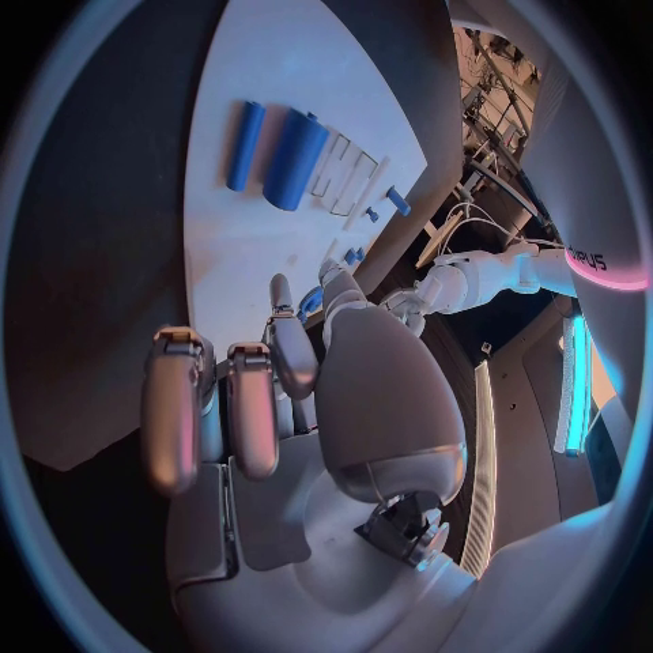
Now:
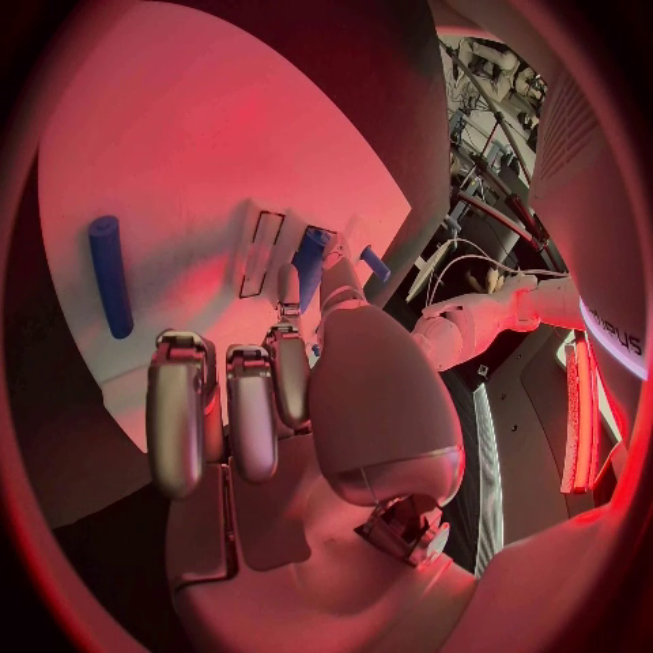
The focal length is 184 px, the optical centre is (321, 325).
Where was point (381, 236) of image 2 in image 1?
[403, 180]
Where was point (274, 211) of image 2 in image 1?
[344, 135]
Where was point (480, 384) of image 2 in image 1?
[483, 361]
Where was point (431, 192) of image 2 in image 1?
[445, 154]
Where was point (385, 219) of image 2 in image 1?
[407, 168]
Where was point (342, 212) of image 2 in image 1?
[378, 152]
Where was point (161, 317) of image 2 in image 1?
[253, 193]
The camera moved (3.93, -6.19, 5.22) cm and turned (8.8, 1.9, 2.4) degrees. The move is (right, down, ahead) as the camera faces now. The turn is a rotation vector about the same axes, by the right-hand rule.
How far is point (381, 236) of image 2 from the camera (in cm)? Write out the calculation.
Match in image 1: (403, 180)
Lens distortion: too large to triangulate
Depth ≈ 26.0 cm
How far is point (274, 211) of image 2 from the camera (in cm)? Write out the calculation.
Match in image 1: (344, 135)
Lens distortion: too large to triangulate
Depth ≈ 10.0 cm
